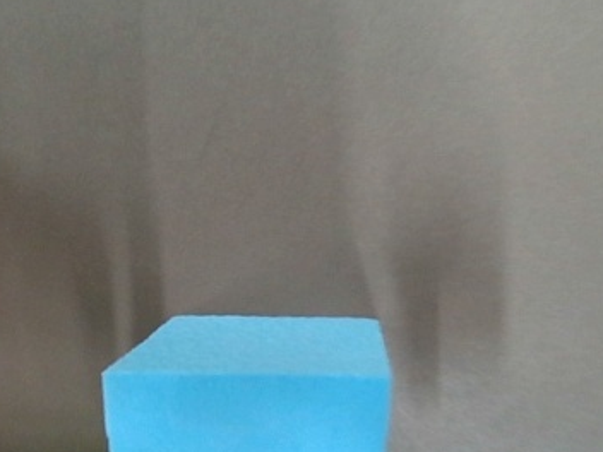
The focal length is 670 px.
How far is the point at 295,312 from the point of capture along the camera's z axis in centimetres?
19.1

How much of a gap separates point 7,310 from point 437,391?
5.06 inches

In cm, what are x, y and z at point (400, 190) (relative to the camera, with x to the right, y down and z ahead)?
(2.8, -1.0, 18.8)

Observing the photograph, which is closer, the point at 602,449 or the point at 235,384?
the point at 235,384

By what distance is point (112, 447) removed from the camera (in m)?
0.126

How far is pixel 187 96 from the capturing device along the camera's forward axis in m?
0.190

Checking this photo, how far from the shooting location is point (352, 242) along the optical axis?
189mm

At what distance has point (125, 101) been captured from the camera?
0.628 ft

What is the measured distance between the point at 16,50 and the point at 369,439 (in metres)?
0.147

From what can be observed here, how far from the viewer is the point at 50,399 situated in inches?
7.80

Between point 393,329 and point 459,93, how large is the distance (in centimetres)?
6.9

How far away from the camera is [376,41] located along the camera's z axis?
7.32 inches

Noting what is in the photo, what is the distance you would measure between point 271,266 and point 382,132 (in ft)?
0.161

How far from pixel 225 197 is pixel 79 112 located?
48mm

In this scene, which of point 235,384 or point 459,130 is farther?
point 459,130

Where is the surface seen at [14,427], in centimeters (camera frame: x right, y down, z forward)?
(-8.6, 6.1, 19.9)

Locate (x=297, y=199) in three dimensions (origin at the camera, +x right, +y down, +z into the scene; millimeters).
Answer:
(-1, -7, 190)

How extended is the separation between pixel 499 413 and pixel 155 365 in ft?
0.354

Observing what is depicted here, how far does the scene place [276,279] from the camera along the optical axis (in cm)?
19.1

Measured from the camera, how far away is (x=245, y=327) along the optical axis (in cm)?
17.6
